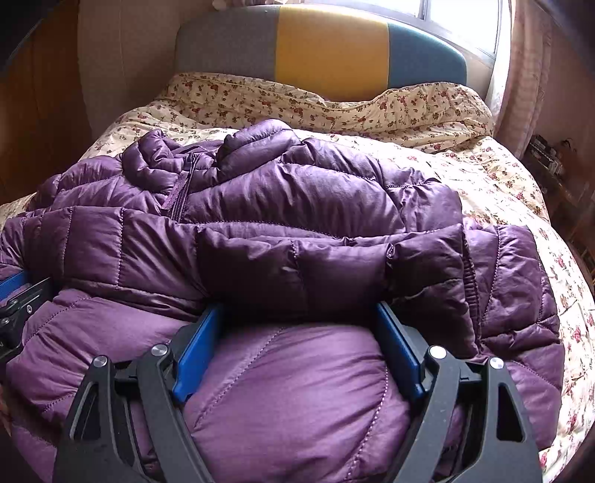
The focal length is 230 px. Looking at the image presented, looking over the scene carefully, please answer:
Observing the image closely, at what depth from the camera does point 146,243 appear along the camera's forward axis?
100 mm

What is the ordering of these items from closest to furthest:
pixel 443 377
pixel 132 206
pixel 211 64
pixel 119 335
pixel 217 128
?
pixel 443 377 → pixel 119 335 → pixel 132 206 → pixel 217 128 → pixel 211 64

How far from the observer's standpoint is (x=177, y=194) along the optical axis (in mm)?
139

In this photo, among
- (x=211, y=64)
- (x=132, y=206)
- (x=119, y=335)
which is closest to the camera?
(x=119, y=335)

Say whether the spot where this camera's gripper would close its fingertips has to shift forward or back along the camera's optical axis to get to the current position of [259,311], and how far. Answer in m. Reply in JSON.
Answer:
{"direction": "back", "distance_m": 0.028}

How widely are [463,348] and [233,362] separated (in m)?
0.100

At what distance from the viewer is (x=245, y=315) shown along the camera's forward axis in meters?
0.104

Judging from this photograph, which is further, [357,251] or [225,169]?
[225,169]

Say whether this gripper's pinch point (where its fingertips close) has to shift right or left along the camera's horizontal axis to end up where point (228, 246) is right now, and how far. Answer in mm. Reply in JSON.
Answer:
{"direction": "left", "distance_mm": 31}

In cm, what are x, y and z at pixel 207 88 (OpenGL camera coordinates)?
(-30.1, 53.8, -58.3)

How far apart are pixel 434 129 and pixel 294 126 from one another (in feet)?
1.626

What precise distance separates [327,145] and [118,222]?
0.154 meters

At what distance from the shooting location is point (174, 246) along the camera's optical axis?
0.103 meters

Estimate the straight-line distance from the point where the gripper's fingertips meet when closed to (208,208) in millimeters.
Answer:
84

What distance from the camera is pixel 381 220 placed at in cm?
12.9

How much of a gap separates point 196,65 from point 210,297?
0.853 metres

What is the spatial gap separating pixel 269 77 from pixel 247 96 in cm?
10.0

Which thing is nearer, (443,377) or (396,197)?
(443,377)

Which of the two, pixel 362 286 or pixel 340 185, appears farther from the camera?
pixel 340 185

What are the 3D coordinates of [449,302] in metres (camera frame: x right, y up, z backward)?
(0.065, -0.023, -0.081)

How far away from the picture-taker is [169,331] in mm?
84

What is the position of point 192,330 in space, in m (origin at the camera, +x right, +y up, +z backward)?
(-0.041, -0.032, -0.079)

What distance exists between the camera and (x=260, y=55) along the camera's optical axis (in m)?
0.541

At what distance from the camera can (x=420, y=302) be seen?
0.089m

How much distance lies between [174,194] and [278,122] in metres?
0.113

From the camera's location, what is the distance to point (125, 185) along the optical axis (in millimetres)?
132

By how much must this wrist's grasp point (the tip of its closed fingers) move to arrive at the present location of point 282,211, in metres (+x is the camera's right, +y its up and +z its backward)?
(-0.010, 0.058, -0.003)
